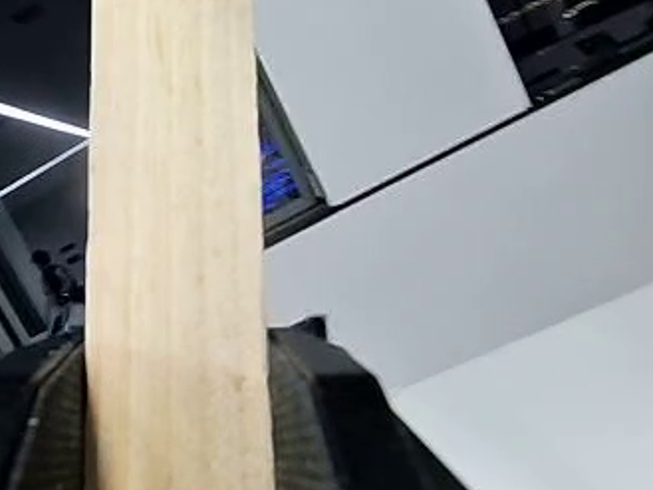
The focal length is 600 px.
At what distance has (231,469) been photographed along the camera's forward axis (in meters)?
0.083

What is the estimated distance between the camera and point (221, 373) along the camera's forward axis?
86mm

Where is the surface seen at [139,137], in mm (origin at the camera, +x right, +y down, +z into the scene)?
(-30, -18, 96)

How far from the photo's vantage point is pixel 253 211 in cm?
9.5

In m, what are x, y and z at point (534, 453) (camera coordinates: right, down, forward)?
(0.193, 0.199, 0.608)

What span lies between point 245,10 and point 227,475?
0.248ft

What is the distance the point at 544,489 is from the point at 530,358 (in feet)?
0.901

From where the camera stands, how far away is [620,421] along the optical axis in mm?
604

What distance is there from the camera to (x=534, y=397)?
70.9 centimetres

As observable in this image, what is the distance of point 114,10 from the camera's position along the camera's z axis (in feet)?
0.336

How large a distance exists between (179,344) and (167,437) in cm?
1.4

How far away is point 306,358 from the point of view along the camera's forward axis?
8.1cm

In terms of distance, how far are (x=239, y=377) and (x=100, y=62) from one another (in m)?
0.058

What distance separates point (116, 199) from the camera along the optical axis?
93 mm

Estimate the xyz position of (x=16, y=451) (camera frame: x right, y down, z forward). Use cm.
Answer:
(-3.3, 2.2, 5.8)

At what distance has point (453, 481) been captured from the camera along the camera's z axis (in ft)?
0.215
